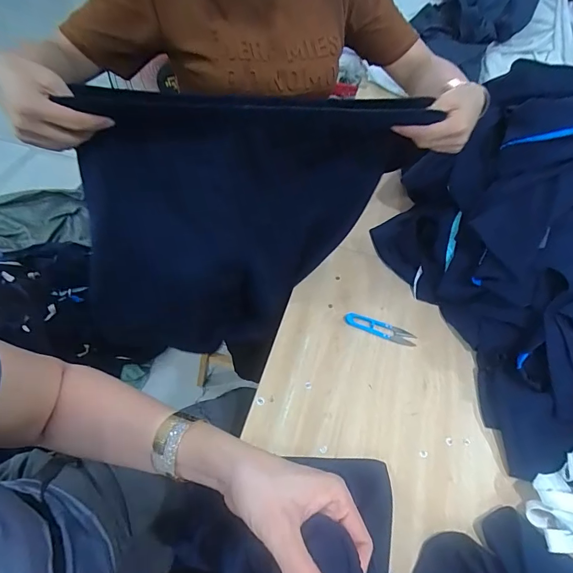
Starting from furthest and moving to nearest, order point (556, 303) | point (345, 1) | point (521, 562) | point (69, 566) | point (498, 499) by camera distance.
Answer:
point (345, 1)
point (556, 303)
point (498, 499)
point (521, 562)
point (69, 566)

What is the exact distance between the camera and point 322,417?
0.574 meters

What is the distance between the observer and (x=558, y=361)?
56.9cm

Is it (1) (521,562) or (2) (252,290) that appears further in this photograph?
(2) (252,290)

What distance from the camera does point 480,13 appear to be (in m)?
1.125

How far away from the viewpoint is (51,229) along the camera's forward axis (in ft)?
5.560

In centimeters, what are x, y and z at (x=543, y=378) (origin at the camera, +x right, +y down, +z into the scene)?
(37.1, 13.3, 57.7)

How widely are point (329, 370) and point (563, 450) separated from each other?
32.3 centimetres

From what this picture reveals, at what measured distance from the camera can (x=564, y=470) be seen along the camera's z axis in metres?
0.518

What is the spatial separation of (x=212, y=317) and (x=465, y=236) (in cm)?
45.3

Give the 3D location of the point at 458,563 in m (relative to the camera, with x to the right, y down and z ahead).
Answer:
(0.203, 0.328, 0.475)

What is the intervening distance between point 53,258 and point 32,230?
1.002ft

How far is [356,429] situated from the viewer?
56.7 centimetres

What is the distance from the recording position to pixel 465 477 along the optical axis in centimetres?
54.0

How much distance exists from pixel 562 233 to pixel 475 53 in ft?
2.659

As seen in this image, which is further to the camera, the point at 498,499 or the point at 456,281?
the point at 456,281

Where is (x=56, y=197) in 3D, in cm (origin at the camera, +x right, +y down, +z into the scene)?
(-98.1, -38.1, 170.6)

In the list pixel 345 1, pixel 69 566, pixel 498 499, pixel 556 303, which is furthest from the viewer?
pixel 345 1

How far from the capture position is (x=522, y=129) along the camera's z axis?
648mm

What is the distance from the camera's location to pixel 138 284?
660 mm

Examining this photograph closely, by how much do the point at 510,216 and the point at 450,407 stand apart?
0.302 metres

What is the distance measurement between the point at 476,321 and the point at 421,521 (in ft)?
1.027
